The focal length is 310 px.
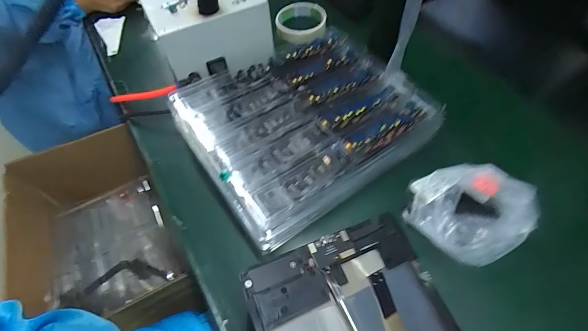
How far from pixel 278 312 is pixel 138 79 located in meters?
0.500

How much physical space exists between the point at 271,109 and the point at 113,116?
541mm

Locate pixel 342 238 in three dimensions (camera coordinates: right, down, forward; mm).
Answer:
(40, 61, 261)

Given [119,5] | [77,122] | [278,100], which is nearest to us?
[278,100]

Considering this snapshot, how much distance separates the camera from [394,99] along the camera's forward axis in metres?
0.412

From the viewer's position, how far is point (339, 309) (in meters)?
0.236

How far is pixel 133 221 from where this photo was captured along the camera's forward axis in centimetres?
81.5

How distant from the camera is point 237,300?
34.1 centimetres

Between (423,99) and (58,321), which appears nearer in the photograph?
(58,321)

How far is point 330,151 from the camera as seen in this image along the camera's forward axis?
0.362m

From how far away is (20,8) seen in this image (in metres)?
0.567

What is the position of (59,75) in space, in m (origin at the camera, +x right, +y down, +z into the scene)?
(-0.522, -0.199, 0.699)

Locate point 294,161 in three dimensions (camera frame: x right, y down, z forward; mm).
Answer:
(1, -5, 348)

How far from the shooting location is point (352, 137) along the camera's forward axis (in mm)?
370

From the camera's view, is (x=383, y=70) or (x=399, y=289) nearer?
(x=399, y=289)

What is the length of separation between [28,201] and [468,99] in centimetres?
95.5

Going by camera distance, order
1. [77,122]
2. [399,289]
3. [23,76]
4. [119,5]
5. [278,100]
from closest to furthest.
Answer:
[399,289] < [278,100] < [119,5] < [23,76] < [77,122]

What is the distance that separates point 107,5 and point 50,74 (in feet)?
0.732

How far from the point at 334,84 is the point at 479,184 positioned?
0.213 metres

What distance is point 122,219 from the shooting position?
0.810 m

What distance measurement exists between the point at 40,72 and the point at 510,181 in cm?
88.4

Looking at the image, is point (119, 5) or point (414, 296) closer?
point (414, 296)

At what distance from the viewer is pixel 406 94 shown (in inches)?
16.32
